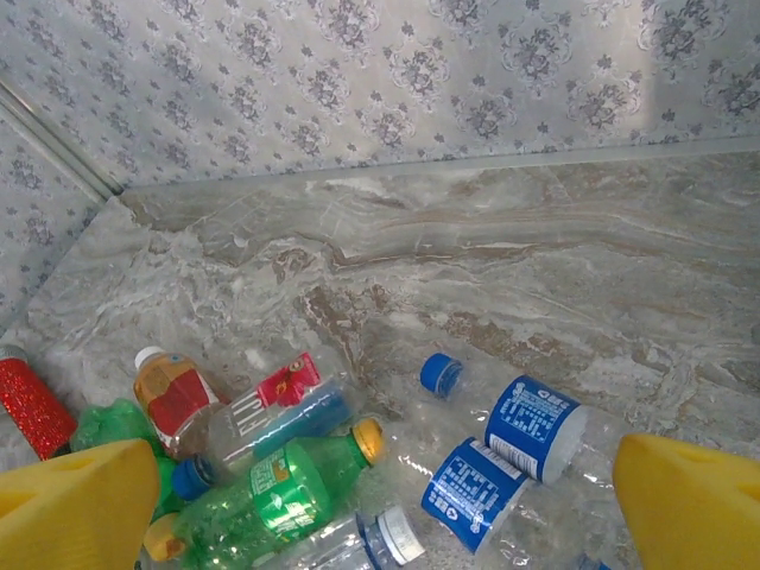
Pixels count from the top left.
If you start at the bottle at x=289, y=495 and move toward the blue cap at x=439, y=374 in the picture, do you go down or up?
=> Up.
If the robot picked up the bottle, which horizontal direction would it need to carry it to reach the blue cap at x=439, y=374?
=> Right.
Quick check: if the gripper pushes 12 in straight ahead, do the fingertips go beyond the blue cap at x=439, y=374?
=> Yes.
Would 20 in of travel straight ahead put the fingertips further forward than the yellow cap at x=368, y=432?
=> Yes.
